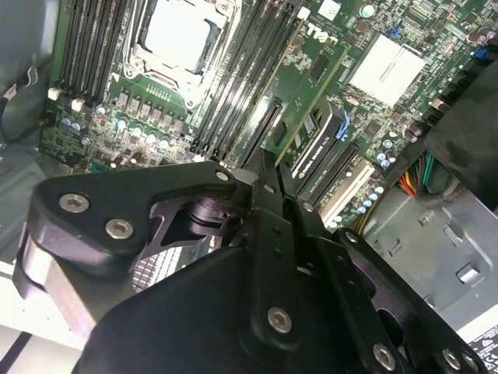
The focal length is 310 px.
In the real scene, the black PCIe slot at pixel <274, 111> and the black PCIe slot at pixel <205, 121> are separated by 0.06 metres, point to point.
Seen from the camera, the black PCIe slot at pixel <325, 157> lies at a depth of 0.29 metres.
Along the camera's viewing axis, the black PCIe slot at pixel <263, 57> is 0.25 metres out.
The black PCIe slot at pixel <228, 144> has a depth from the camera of 0.29 metres.
